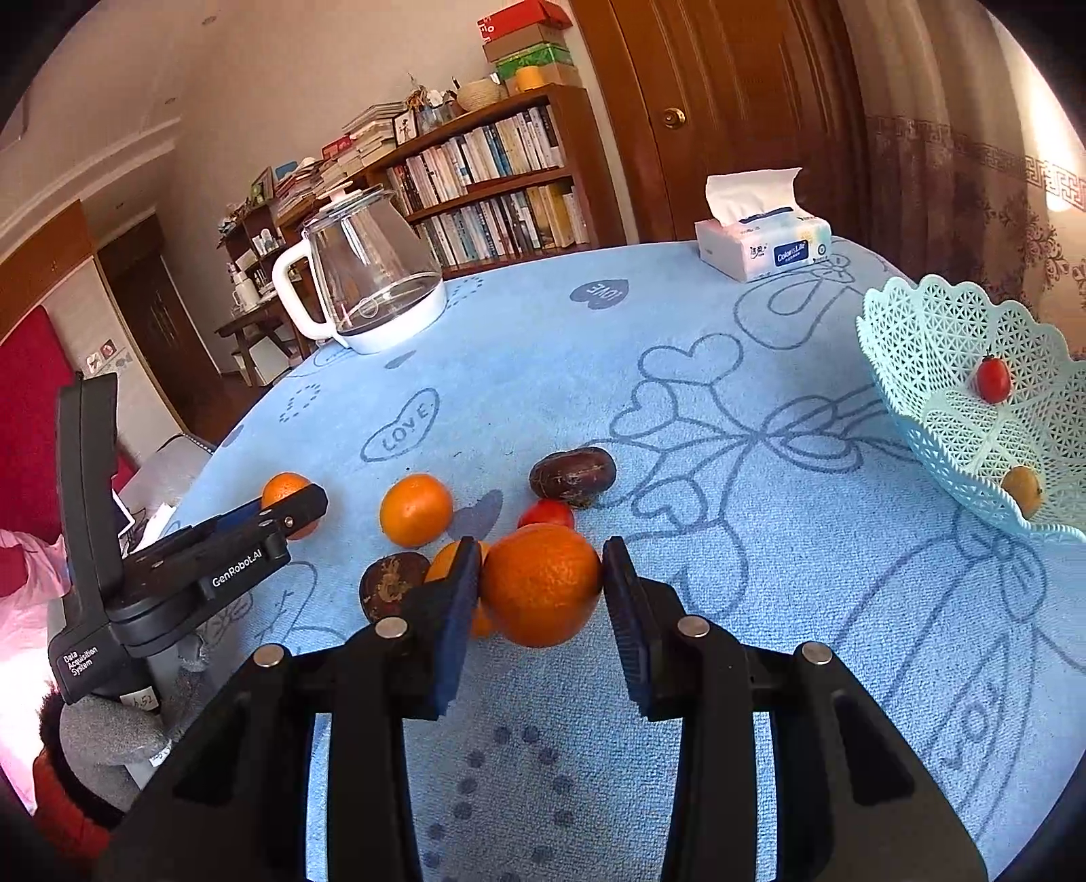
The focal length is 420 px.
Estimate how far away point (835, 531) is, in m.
0.150
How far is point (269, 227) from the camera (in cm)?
195.1
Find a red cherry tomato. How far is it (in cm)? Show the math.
Location: (548, 509)
Endpoints: (523, 513), (572, 513)
Apparent size = 572 - 523 = 49 px
Physical size ≈ 2.3 cm
Depth = focal length * physical size / apparent size = 420 * 2.3 / 49 = 19.7 cm
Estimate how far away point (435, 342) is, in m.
0.419
